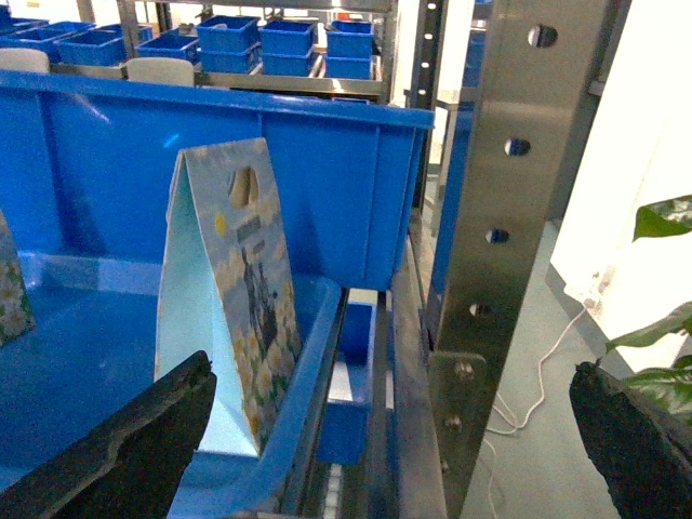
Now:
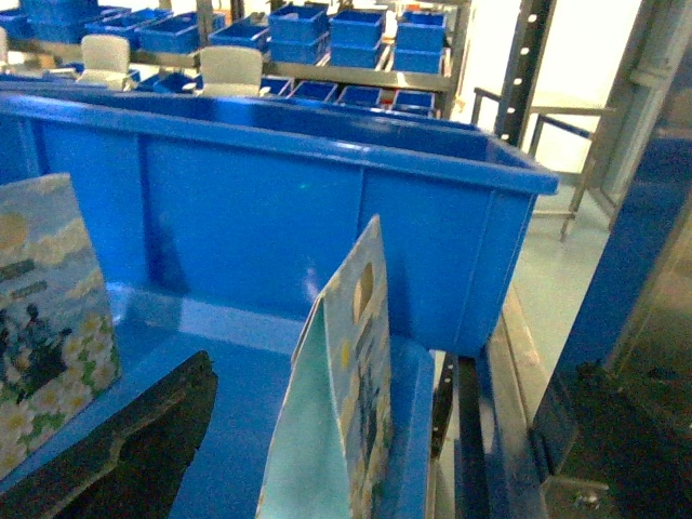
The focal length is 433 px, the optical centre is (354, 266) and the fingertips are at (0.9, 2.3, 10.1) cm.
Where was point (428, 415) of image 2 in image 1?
[328, 328]
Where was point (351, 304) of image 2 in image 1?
[229, 187]
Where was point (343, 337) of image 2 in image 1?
[215, 205]
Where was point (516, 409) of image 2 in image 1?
[412, 318]
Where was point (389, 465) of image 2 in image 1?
[293, 368]
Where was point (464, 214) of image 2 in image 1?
[356, 153]
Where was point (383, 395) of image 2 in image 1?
[283, 303]
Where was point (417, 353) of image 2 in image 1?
[326, 283]
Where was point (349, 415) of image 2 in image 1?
[229, 281]
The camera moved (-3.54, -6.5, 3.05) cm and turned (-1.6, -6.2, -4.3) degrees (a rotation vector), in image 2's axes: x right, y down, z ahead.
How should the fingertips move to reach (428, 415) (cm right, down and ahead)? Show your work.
Same point in image 1: (328, 328)
Lens distortion: small
With the camera's turn undone = (328, 328) rotated by (1.6, 6.2, 4.3) degrees = (371, 315)
Parallax in y = 315 - 415 = -100 px
Pixels from centre = 315 - 266 = 49 px
Depth = (focal length · move down - pixels from centre · move ahead) / parallax = (433 · (-6.5) - 49 · 3.05) / (-100) = (-2814.5 - 149.45) / (-100) = -2963.95 / (-100) = 29.6 cm
Right of the camera = (x - centre x) · depth / focal length = (428 - 354) · 29.6 / 433 = 5.1 cm
Down from the camera = (y - centre y) · depth / focal length = (415 - 266) · 29.6 / 433 = 10.2 cm
From the fingertips = (right, down, depth) - fingertips = (5.1, 10.2, 29.6) - (0.9, 2.3, 10.1) = (4.2, 7.9, 19.5) cm
Would the fingertips close on that exact spot? no
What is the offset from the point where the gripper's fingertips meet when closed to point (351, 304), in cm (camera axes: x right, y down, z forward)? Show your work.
Same point in image 1: (229, 187)
Lens distortion: small
With the camera's turn undone = (229, 187) rotated by (1.6, 6.2, 4.3) degrees = (284, 169)
Parallax in y = 169 - 304 = -135 px
Pixels from centre = 169 - 266 = -97 px
Depth = (focal length · move down - pixels from centre · move ahead) / parallax = (433 · (-6.5) - (-97) · 3.05) / (-135) = (-2814.5 - (-295.85)) / (-135) = -2518.65 / (-135) = 18.7 cm
Right of the camera = (x - centre x) · depth / focal length = (351 - 354) · 18.7 / 433 = -0.1 cm
Down from the camera = (y - centre y) · depth / focal length = (304 - 266) · 18.7 / 433 = 1.6 cm
From the fingertips = (right, down, depth) - fingertips = (-0.1, 1.6, 18.7) - (0.9, 2.3, 10.1) = (-1.0, -0.7, 8.6) cm
Would the fingertips close on that exact spot? no
